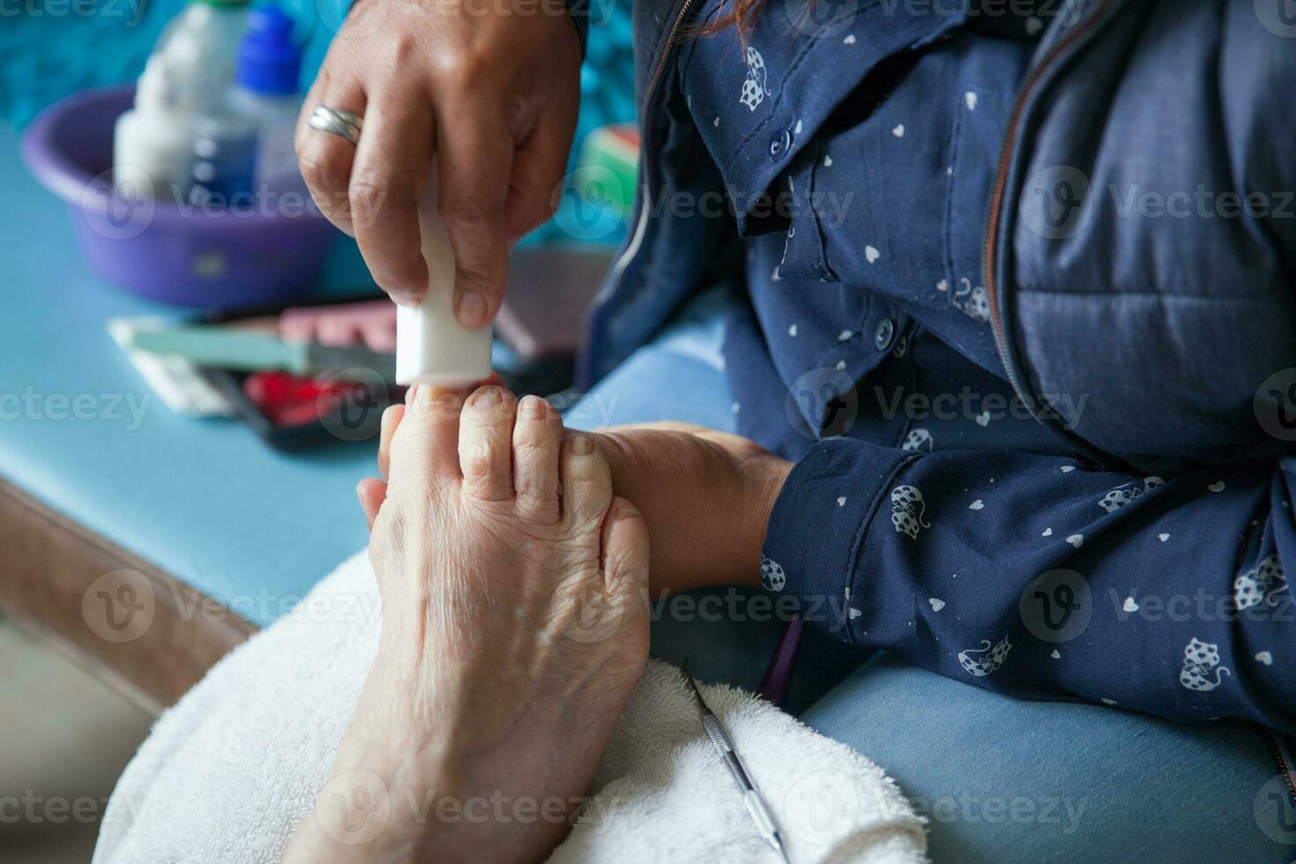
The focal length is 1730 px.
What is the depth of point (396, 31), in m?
0.693
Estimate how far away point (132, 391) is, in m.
1.006
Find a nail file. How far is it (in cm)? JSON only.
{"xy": [435, 316], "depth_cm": 69.6}
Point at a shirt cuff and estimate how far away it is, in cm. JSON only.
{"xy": [826, 529], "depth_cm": 68.2}
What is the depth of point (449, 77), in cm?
68.5
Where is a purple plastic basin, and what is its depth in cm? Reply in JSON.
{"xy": [167, 224], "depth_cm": 104.5}
